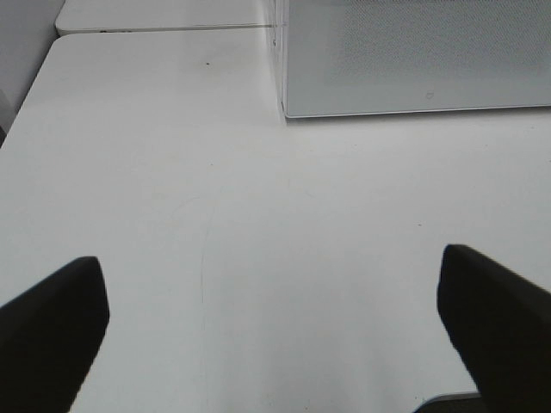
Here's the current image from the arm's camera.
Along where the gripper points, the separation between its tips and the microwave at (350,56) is 15.3 inches.
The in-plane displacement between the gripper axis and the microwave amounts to 3.6 inches to the right and 1.6 inches up.
